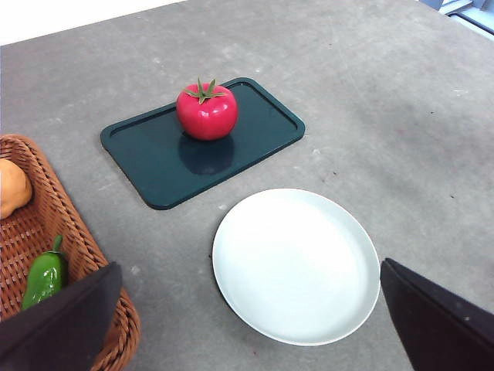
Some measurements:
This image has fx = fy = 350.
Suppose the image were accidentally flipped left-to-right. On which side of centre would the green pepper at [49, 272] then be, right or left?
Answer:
right
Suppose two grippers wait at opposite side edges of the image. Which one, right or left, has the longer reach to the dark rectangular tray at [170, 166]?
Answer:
right
